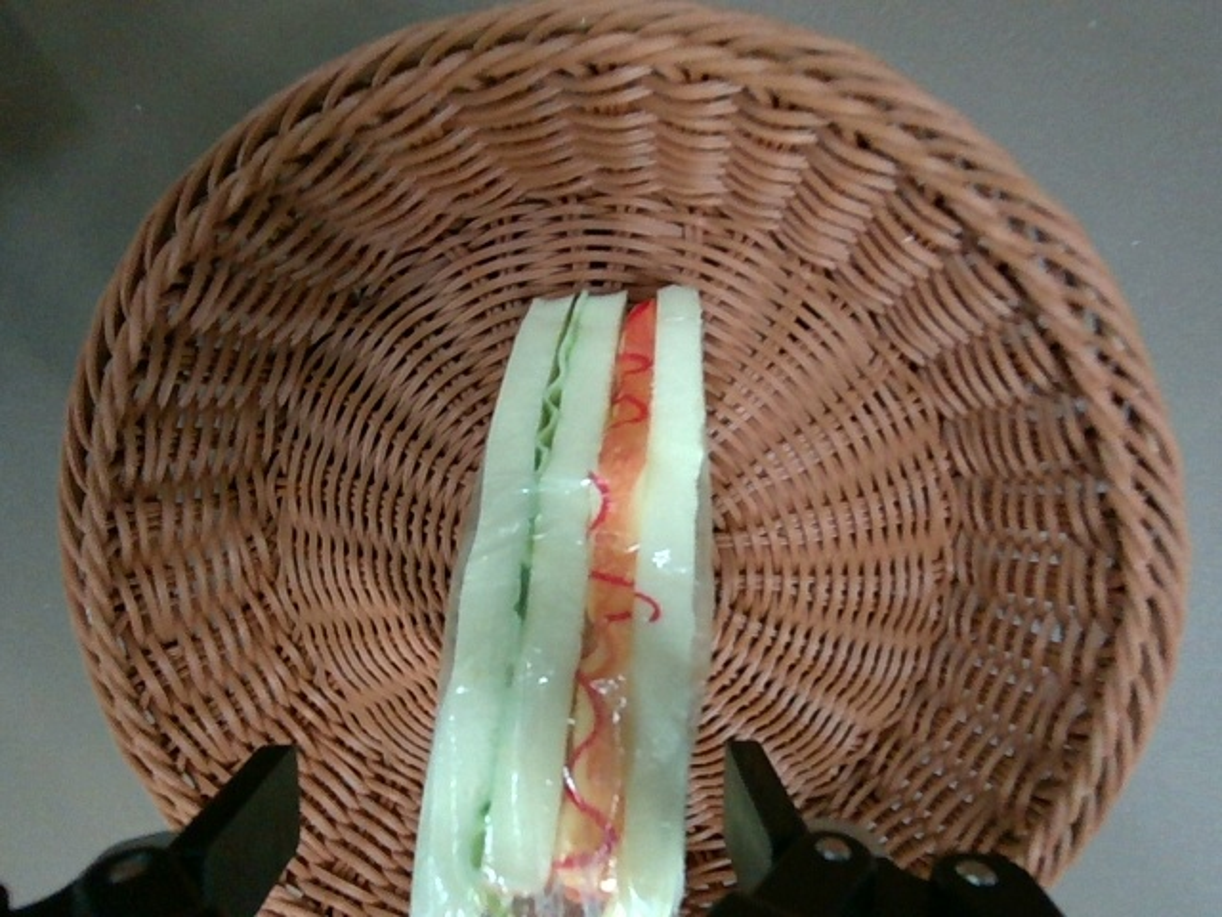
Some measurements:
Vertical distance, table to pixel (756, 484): 0.7 inches
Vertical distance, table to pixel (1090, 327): 2.1 inches
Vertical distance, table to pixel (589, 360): 2.0 inches
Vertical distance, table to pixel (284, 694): 0.8 inches
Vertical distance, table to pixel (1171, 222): 0.0 inches
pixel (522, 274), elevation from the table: 0.7 inches
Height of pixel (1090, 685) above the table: 2.1 inches
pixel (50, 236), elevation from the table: 0.0 inches
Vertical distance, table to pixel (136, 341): 2.2 inches
